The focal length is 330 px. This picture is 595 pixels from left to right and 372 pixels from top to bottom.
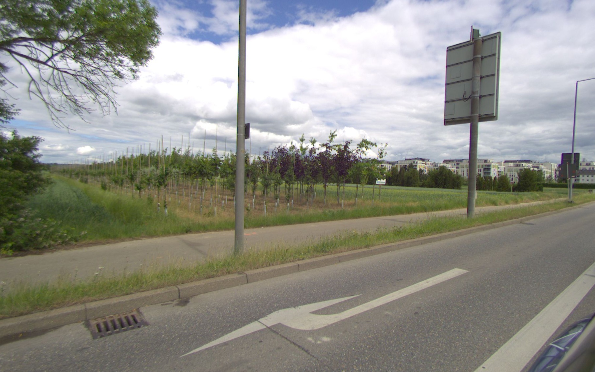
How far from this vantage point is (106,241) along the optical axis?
9.52m

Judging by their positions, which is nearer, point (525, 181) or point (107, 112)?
point (107, 112)

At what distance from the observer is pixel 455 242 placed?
325 inches

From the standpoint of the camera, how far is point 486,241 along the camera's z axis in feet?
27.6

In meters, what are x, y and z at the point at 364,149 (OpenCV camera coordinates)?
(5.50, -2.89, 26.47)

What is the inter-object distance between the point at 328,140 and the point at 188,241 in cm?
2090

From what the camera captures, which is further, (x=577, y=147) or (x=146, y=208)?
(x=577, y=147)

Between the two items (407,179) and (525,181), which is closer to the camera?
(525,181)

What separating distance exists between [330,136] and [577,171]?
18.2 m

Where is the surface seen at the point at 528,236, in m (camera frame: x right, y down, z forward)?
(6.62, 1.39, 9.31)

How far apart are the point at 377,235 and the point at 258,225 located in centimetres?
674

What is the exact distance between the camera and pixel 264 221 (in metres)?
14.0

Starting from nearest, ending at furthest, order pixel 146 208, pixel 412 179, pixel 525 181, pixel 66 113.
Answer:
pixel 66 113
pixel 146 208
pixel 525 181
pixel 412 179

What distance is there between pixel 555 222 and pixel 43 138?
58.2 ft

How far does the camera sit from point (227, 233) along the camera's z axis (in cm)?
1160

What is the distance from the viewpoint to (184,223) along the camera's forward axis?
40.2 ft

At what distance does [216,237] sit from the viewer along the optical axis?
10.8 meters

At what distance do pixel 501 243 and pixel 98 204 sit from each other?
18530 millimetres

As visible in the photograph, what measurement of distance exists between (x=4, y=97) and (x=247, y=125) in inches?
315

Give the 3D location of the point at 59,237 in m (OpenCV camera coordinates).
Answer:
(-6.55, 1.37, 8.99)

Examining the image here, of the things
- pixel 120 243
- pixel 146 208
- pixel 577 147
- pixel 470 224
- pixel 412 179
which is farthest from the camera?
pixel 412 179

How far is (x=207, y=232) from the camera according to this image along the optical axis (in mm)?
11764

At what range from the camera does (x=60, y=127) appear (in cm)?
903
